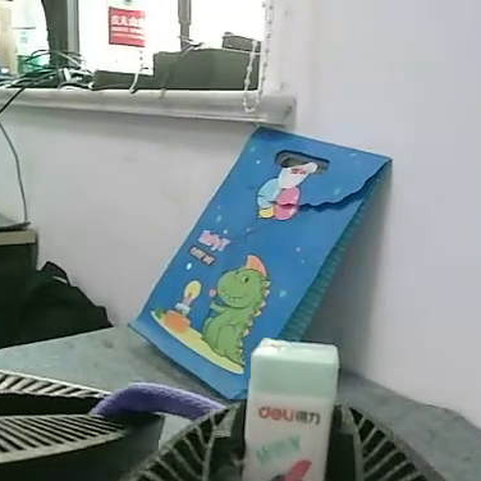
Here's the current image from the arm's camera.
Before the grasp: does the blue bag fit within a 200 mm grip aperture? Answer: No.
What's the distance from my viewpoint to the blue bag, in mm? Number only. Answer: 571
